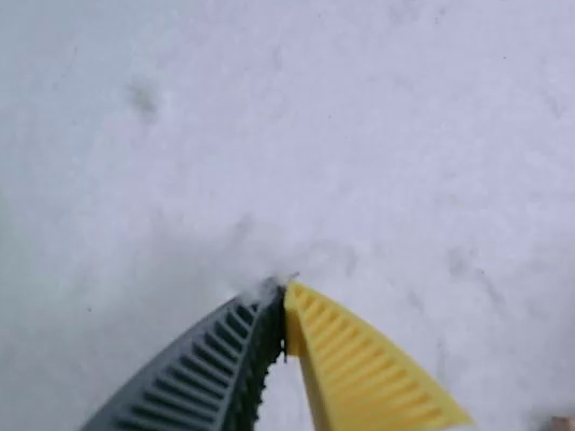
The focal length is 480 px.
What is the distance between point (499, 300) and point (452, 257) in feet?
0.064

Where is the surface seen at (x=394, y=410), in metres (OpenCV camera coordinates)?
(0.019, 0.034, 0.086)

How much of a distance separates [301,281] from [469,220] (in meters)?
0.061

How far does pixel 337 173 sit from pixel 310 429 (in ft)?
0.270

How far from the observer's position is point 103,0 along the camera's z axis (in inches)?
7.69

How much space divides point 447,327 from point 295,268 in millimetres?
51

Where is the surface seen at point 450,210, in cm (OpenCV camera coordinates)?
(5.6, -0.2, 16.4)

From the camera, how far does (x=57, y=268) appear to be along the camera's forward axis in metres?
0.158

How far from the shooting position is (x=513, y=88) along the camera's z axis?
18.1 centimetres

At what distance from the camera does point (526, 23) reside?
0.628 feet

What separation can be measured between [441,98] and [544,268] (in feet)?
0.233

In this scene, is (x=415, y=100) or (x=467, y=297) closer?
(x=467, y=297)

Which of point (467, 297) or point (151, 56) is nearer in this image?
point (467, 297)

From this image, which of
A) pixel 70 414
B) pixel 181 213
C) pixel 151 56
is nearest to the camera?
pixel 70 414

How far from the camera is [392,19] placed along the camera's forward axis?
193mm

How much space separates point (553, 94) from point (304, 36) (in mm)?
98

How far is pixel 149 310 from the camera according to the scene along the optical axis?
15.3cm

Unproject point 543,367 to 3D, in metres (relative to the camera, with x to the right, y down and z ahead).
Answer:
(0.078, 0.046, 0.146)

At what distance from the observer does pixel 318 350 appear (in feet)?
0.341

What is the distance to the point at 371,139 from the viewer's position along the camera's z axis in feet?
0.570

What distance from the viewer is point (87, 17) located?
192 mm

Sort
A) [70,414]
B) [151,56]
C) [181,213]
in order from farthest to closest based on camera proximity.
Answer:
[151,56] → [181,213] → [70,414]
